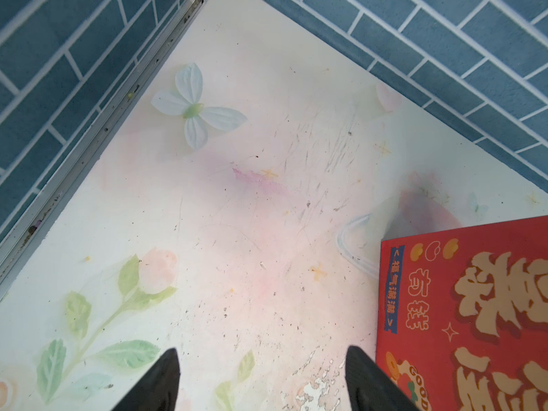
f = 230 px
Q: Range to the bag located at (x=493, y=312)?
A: Close to 0.186 metres.
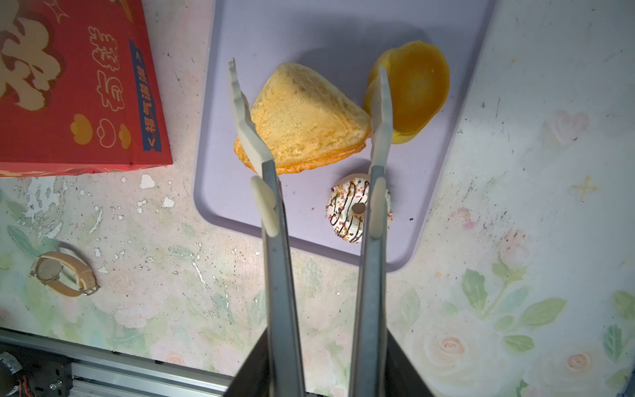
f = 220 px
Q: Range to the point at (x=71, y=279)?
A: Close to 0.318 metres.
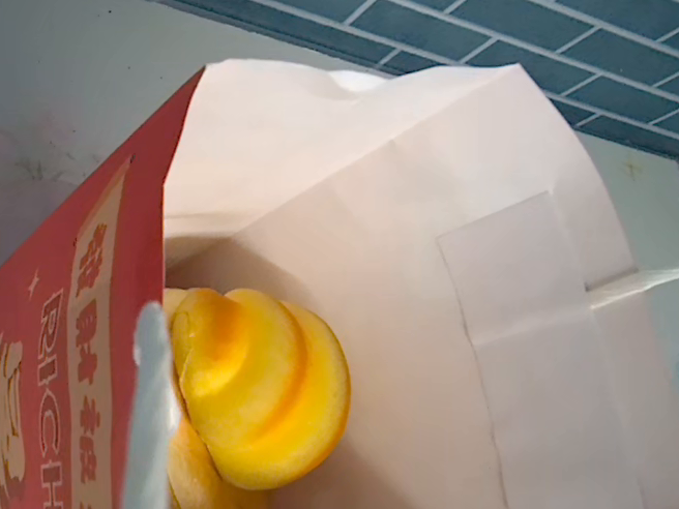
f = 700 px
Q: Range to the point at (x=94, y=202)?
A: Close to 0.165 metres.
